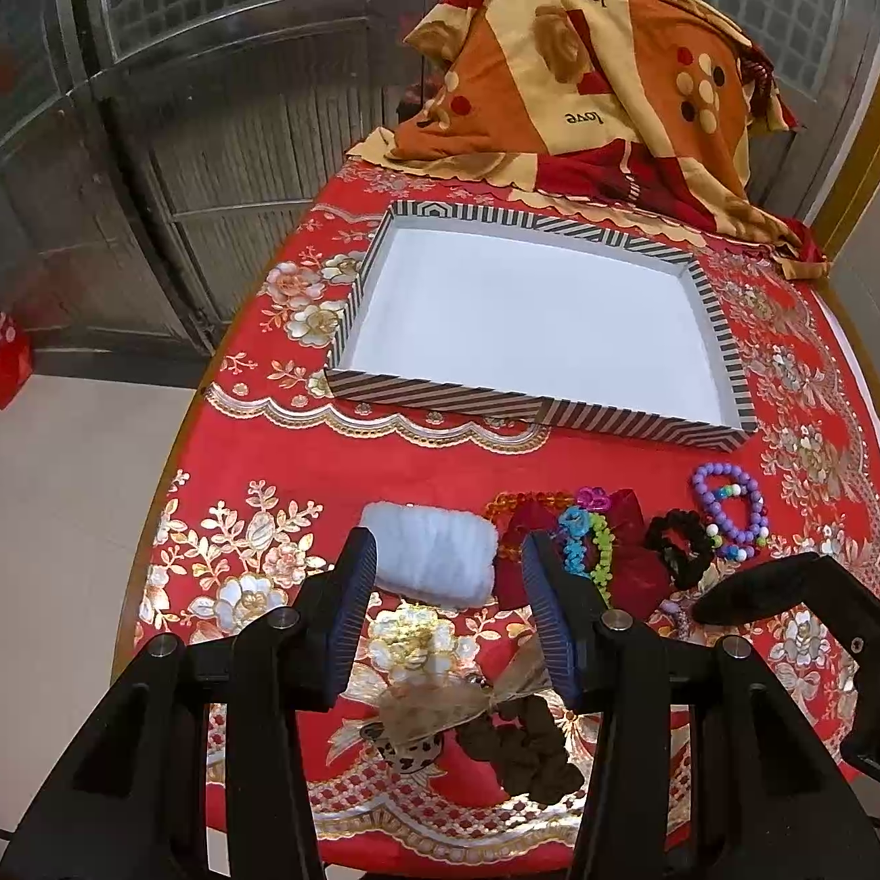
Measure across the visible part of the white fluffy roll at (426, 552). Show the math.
Actual size ≈ 5.2 cm
Edges: (421, 601), (431, 507)
Size in pixels = √((431 − 421)² + (601 − 507)²) = 95 px
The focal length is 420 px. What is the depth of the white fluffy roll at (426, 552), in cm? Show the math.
Distance = focal length × actual size ÷ size in pixels = 420 × 5.2 ÷ 95 = 23.0 cm
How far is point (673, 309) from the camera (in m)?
0.36
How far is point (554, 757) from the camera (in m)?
0.17
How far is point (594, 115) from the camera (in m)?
0.44
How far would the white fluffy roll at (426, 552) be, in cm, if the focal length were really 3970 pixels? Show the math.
Distance = focal length × actual size ÷ size in pixels = 3970 × 5.2 ÷ 95 = 217.3 cm
